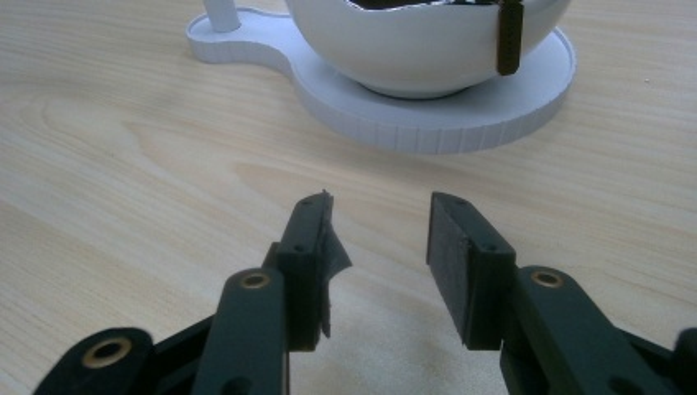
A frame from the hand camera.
Query: how far away is the glossy white bowl near column 428, row 50 from the camera in this shot
Give it in centimeters. Number only.
Result: 13.8
Query: Where along the depth axis is the spot at column 551, row 288, counting from the camera? Give it in centimeters. Number only.
Result: 6.5
Query: What depth does the camera see the spot at column 523, row 125 at? Give it in centimeters. Number only.
Result: 17.7
Query: Need the closer of the spot at column 625, row 74 and the spot at column 339, row 45 to the camera.
Result: spot at column 339, row 45
